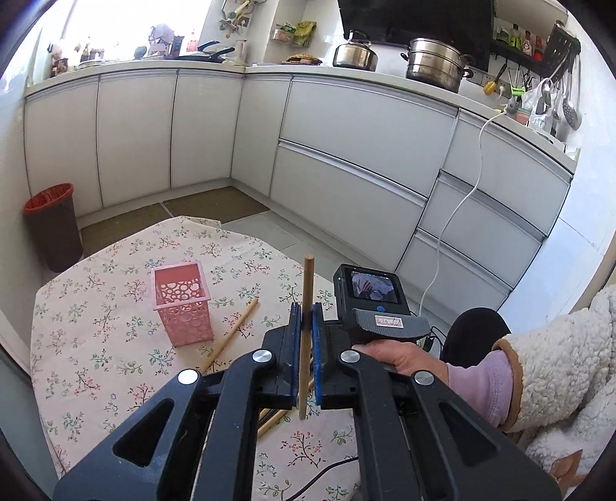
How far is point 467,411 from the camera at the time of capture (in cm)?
4.3

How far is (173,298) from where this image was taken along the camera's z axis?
0.304m

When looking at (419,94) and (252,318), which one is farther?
(419,94)

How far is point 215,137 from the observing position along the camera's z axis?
1155 mm

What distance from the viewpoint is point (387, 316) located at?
0.207m

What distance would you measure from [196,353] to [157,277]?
0.125 metres

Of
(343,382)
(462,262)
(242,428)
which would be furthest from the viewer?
(462,262)

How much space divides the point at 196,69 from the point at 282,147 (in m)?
0.637

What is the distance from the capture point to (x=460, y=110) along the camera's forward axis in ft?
1.688

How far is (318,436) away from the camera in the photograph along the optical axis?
240 millimetres

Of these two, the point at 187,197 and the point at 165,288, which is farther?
the point at 187,197

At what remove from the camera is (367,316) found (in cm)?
20.1

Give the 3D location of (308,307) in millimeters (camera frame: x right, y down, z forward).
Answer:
(0, 27, 114)

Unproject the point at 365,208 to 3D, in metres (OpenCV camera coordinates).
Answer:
(0.218, -0.167, 0.882)

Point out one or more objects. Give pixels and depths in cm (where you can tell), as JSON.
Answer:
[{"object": "pink basket", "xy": [183, 308], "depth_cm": 26.5}, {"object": "floral cloth", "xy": [96, 347]}, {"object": "loose chopstick", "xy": [230, 335], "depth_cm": 34.1}]

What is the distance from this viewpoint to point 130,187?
919 mm

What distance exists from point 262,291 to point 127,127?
40.42 inches

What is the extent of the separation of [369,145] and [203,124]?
87.5 centimetres
